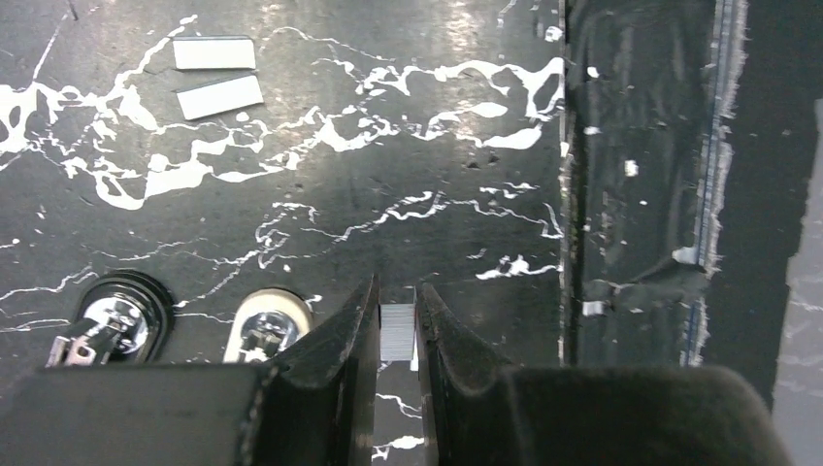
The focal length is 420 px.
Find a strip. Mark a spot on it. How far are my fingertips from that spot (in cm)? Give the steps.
Where the fingertips would meet: at (397, 287), depth ~ 14.9 cm
Strip: at (221, 96), depth ~ 18.0 cm
Forward = object depth - fingertip depth = 18.0 - 14.9 = 3.1 cm
Right of the fingertips ~ -7.6 cm
Down from the fingertips ~ -7.8 cm
Total distance = sqrt(forward**2 + right**2 + down**2) = sqrt(3.1**2 + (-7.6)**2 + (-7.8)**2) = 11.3 cm
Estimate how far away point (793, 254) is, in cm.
22.3
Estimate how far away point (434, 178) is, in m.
0.20
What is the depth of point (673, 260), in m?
0.22
